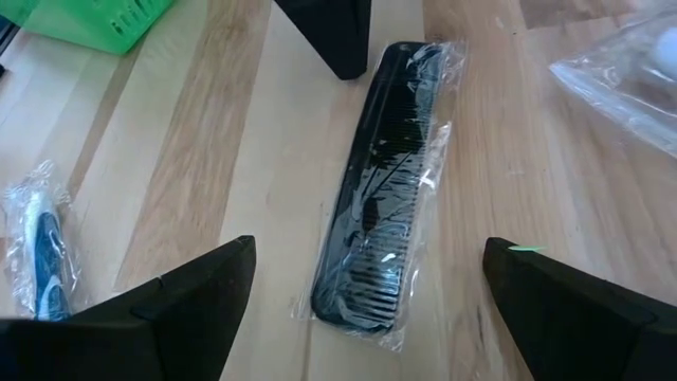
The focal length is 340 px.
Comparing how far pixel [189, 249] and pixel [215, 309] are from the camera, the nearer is pixel [215, 309].
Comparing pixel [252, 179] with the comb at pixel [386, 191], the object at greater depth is pixel [252, 179].
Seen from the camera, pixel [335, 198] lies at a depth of 136 millimetres.
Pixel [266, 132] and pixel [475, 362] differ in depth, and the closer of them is pixel [475, 362].
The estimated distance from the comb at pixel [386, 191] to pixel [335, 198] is 20 millimetres.
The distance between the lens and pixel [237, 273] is 91 millimetres.
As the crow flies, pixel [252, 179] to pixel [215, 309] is 79 millimetres.
